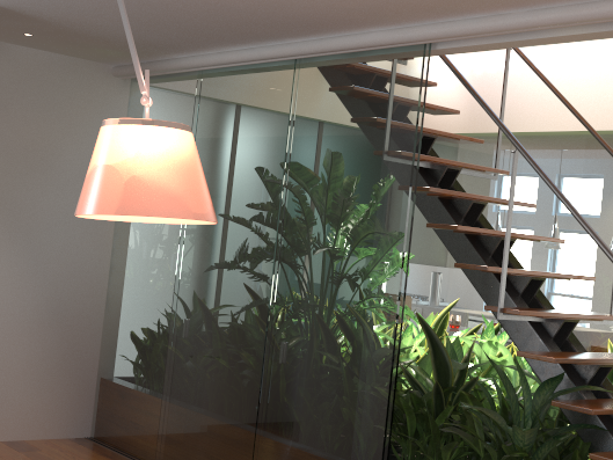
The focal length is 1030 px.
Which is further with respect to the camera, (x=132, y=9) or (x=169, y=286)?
(x=169, y=286)

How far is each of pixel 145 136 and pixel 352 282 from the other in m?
2.32

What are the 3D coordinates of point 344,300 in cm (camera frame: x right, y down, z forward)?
(18, 32, 470)

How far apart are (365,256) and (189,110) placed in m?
1.85

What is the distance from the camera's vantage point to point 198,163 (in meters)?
2.56

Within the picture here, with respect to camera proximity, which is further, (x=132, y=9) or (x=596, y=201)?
(x=596, y=201)

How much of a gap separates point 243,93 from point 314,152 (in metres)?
0.73

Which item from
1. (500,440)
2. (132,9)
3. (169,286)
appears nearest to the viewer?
(500,440)

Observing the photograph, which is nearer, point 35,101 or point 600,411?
point 600,411

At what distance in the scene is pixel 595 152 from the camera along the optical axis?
6657 millimetres

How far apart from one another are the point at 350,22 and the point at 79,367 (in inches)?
123

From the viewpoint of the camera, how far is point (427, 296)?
25.4 ft

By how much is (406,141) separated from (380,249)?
489 mm

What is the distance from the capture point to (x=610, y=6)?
357cm

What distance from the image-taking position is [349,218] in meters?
4.73

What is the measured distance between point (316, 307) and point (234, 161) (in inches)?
42.2

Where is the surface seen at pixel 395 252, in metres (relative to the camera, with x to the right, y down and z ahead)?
(0.39, 0.10, 4.47)

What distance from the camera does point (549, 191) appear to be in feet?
22.7

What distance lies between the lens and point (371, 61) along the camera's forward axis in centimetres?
470

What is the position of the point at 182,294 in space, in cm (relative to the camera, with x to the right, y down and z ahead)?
(-69, 36, 579)

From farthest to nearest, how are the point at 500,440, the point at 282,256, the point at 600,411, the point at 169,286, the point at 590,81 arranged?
the point at 590,81, the point at 169,286, the point at 282,256, the point at 500,440, the point at 600,411

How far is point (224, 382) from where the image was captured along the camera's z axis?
5.39m

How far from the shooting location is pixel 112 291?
650 cm
